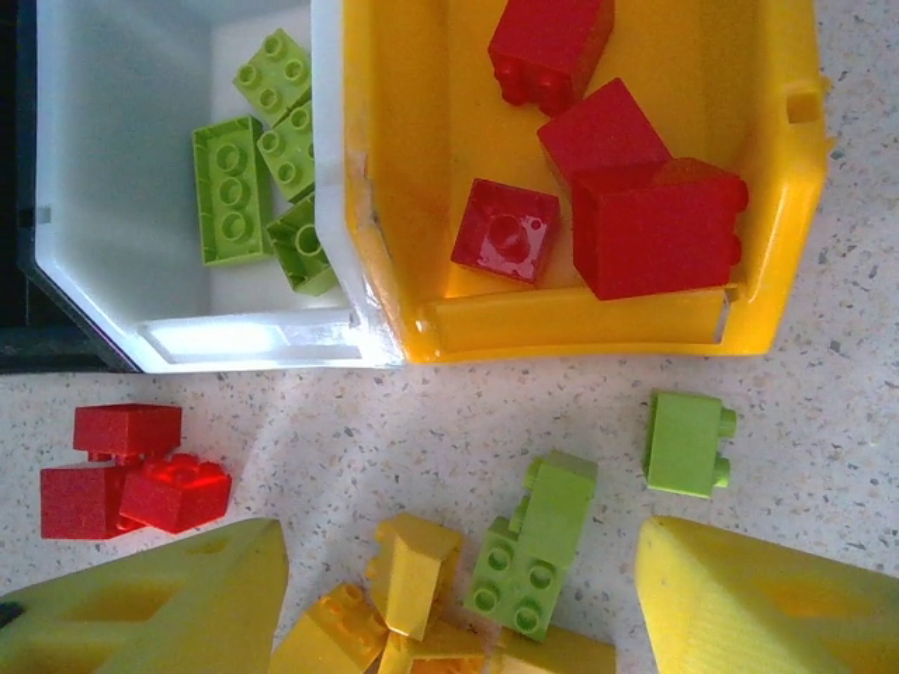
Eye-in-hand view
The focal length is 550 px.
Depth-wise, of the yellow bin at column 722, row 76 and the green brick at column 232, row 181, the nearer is the yellow bin.
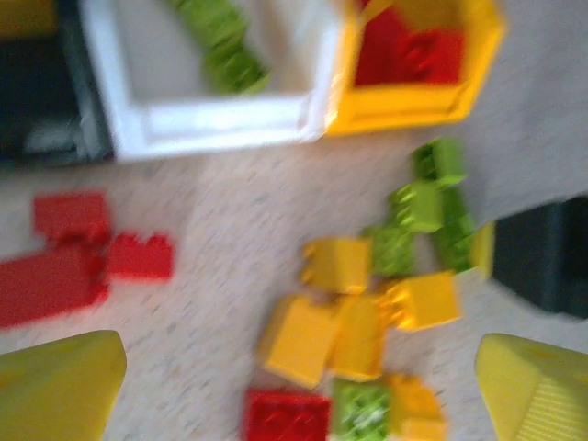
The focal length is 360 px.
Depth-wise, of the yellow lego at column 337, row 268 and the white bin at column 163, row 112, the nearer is the white bin.
